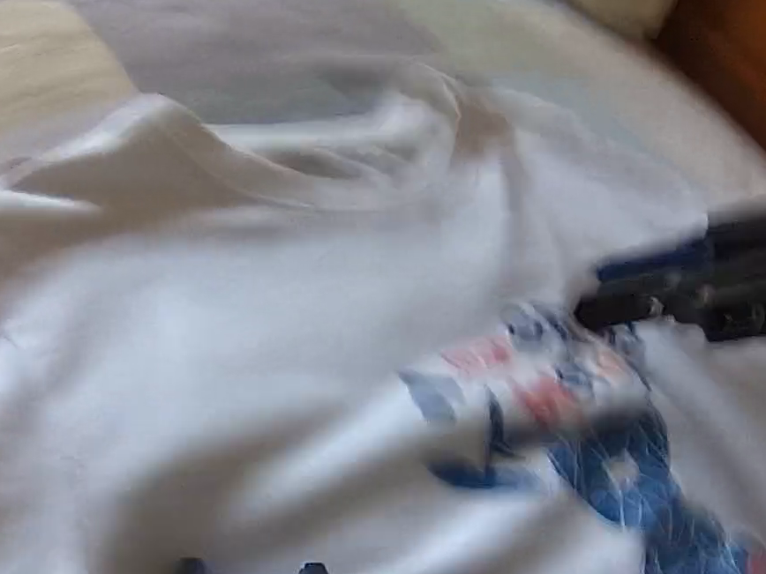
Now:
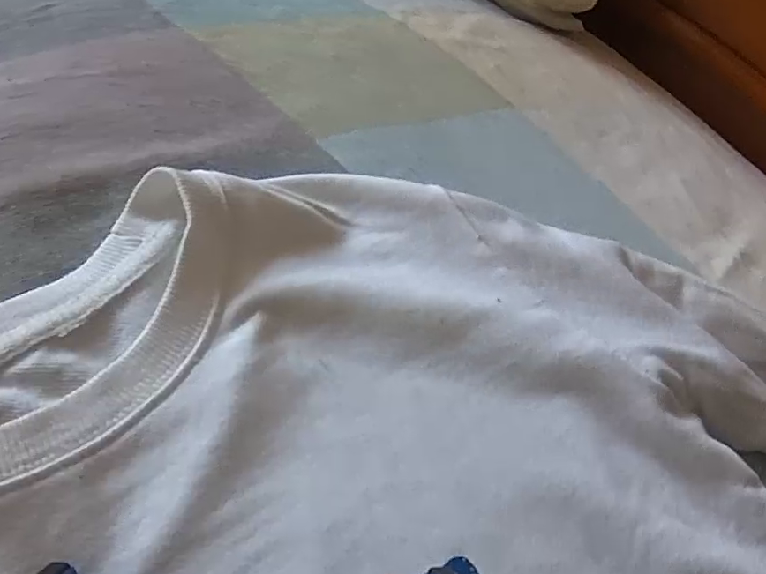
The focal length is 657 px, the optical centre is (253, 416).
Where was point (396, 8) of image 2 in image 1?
[509, 0]
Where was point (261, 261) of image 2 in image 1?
[484, 134]
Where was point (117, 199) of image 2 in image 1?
[381, 82]
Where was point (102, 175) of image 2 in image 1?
[367, 65]
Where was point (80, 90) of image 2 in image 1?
[326, 12]
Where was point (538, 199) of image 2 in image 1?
[626, 143]
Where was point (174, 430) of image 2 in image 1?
[466, 204]
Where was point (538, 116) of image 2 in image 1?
[618, 93]
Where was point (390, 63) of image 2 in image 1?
[517, 38]
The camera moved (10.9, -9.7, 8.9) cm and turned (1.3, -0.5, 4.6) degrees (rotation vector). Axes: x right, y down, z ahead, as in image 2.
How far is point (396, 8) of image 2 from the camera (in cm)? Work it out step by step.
Match in image 1: (509, 0)
Lens distortion: too large to triangulate
Depth ≈ 41.8 cm
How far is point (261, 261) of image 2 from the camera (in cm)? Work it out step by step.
Match in image 1: (484, 134)
Lens distortion: too large to triangulate
Depth ≈ 21.7 cm
